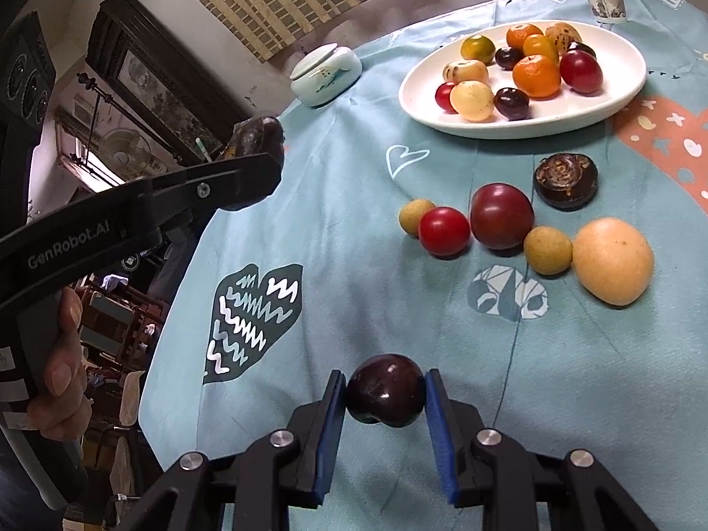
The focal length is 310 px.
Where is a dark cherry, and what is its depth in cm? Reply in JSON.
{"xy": [385, 396], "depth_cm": 10.6}
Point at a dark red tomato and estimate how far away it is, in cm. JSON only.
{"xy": [502, 214], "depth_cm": 15.6}
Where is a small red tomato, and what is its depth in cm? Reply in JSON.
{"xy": [443, 231], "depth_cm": 18.2}
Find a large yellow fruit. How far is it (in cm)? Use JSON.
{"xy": [613, 261], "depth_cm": 11.3}
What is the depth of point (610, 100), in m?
0.137
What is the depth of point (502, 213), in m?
0.156
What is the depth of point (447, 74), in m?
0.240
